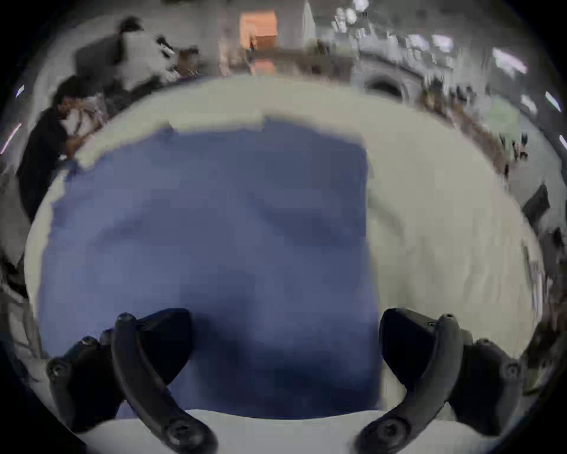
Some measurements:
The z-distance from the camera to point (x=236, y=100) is 0.288 m.
